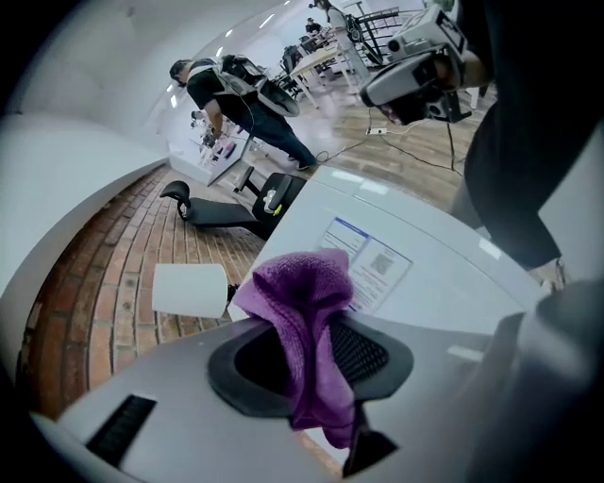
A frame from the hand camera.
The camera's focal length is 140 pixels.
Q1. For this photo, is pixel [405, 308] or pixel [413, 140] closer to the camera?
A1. pixel [405, 308]

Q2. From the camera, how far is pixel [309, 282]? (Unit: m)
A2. 0.096 meters

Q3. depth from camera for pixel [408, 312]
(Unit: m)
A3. 0.097 meters

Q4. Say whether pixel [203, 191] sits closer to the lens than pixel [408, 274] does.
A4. no

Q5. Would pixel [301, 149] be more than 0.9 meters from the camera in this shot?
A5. yes

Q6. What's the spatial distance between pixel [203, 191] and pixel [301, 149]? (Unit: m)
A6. 1.307 meters

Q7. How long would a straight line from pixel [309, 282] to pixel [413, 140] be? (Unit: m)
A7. 1.702 meters

